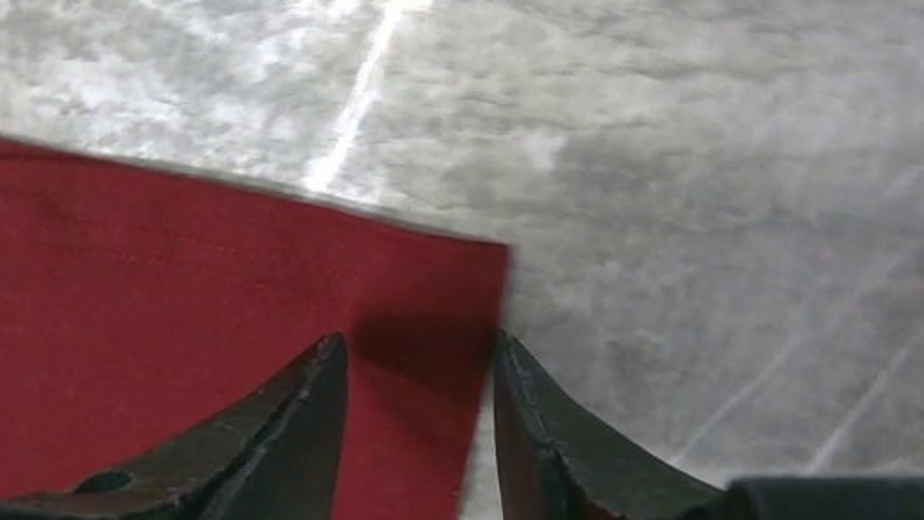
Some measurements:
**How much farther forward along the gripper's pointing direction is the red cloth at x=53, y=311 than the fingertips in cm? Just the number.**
1.8

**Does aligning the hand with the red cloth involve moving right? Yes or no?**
no

